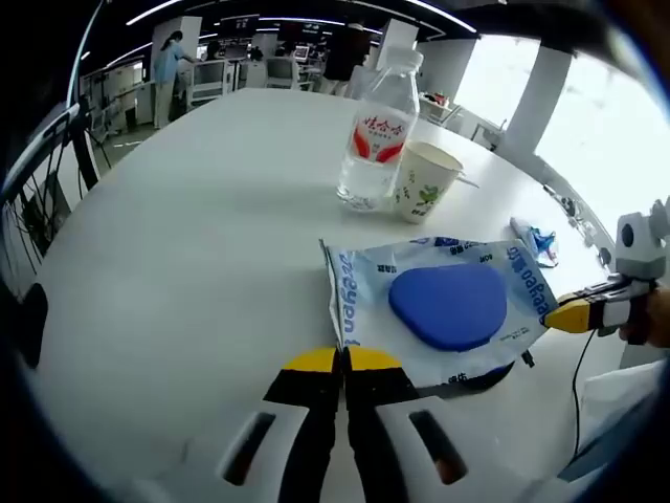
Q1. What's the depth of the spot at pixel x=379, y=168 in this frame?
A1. Maybe 7.9 in.

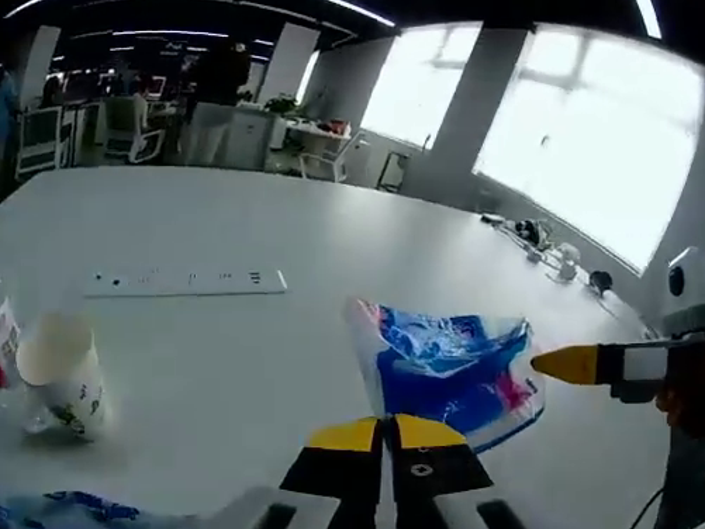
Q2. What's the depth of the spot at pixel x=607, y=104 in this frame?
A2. Maybe 53.9 in.

